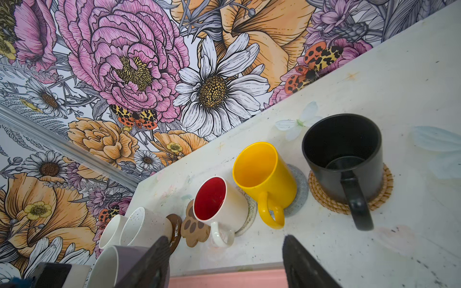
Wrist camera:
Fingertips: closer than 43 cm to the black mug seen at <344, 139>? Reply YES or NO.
YES

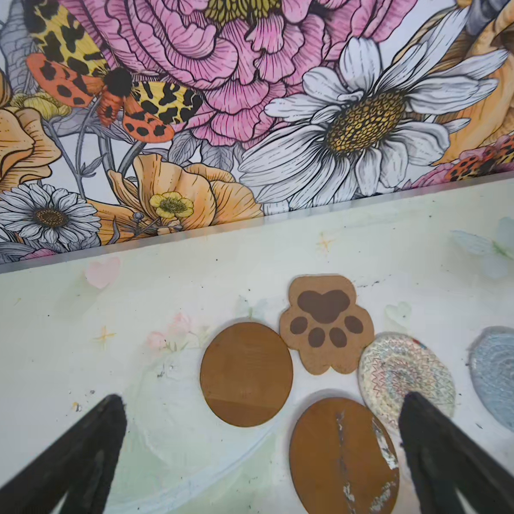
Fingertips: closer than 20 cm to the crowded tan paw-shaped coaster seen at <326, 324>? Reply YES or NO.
NO

